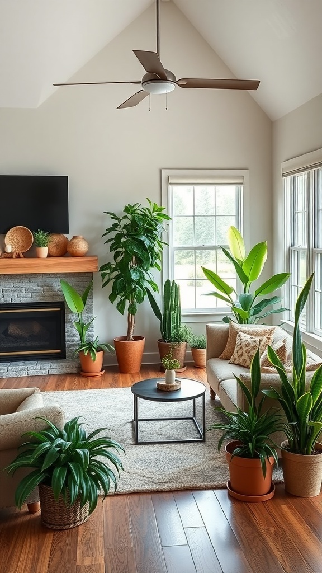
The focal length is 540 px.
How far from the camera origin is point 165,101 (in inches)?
241

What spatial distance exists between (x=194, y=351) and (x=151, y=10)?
3.88 meters

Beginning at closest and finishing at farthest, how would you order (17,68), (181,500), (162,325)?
(181,500)
(17,68)
(162,325)

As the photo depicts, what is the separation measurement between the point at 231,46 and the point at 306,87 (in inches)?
45.0

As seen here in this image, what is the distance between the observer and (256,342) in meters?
4.40

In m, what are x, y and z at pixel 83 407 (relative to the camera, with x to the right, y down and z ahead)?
(-0.70, 1.09, 4.83)

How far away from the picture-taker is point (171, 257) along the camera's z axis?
6406 mm

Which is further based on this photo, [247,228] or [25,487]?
[247,228]

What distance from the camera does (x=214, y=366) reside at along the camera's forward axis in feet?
15.0

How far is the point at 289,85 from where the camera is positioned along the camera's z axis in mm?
5246

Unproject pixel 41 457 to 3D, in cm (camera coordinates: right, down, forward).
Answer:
(-63, 90, 281)

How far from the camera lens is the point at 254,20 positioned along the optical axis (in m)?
4.83

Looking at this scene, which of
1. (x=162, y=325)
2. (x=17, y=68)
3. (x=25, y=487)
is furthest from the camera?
(x=162, y=325)

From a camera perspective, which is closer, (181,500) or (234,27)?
(181,500)

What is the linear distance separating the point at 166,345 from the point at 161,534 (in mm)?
3253

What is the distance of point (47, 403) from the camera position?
491cm

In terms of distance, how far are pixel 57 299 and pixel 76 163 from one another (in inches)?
61.1

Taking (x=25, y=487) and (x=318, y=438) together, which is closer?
(x=25, y=487)

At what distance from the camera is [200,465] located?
11.8 ft

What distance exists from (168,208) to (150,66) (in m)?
3.01

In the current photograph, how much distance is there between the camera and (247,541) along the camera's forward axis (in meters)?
2.70

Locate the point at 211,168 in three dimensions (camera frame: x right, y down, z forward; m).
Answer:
(0.60, -1.39, 6.30)

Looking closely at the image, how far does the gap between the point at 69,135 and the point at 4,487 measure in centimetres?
424
